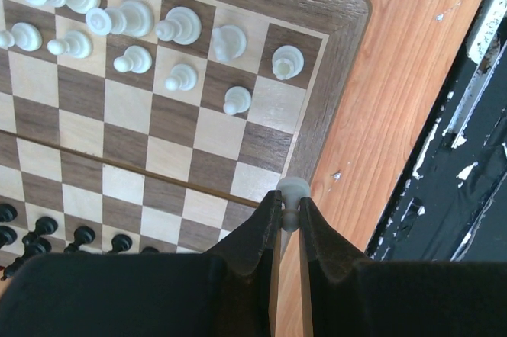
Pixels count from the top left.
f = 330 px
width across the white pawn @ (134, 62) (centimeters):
1.5
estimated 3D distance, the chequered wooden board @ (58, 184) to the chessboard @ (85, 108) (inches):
2.8
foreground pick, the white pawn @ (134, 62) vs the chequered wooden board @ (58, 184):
white pawn
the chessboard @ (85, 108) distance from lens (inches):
8.4
